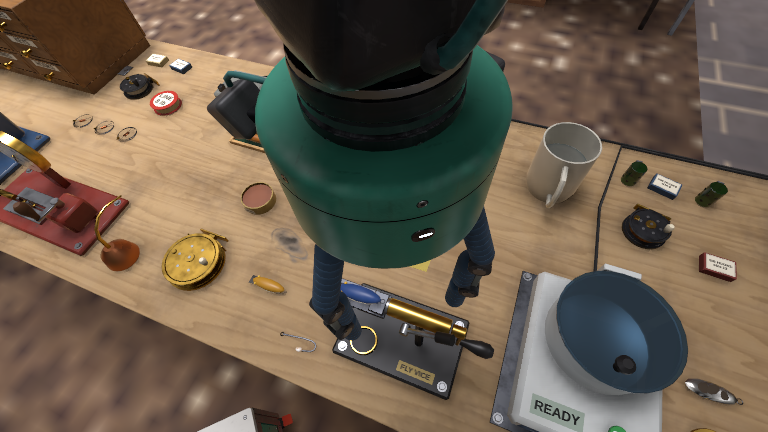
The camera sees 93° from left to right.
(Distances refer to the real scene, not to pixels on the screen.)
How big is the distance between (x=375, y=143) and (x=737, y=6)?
3.538 meters

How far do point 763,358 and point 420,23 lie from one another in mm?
805

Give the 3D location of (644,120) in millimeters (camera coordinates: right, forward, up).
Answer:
(1374, 1938, 504)

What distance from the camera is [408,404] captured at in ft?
1.861

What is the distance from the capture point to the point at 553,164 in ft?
2.148

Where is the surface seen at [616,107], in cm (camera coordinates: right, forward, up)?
(126.5, 199.9, 59.0)

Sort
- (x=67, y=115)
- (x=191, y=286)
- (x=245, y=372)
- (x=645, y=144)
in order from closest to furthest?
(x=191, y=286) → (x=67, y=115) → (x=245, y=372) → (x=645, y=144)

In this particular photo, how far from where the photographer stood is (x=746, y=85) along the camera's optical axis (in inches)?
79.94

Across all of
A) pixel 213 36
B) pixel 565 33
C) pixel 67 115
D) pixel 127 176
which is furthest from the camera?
pixel 213 36

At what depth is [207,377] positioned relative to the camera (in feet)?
4.538

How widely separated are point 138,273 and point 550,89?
85.07 inches

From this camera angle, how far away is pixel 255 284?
674mm

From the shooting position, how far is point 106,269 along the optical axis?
0.721 m

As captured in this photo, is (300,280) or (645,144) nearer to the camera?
(300,280)

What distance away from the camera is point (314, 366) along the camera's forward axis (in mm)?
604

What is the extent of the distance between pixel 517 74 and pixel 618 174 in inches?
64.19

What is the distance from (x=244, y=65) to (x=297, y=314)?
2.477 feet

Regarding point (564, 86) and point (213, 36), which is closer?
point (564, 86)

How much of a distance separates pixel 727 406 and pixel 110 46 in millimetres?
1536

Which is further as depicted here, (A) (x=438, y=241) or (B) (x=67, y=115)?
(B) (x=67, y=115)

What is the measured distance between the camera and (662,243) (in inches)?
26.64

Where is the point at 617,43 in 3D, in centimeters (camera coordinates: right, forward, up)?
(145.3, 228.5, 107.3)

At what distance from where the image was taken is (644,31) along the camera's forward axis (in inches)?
91.85
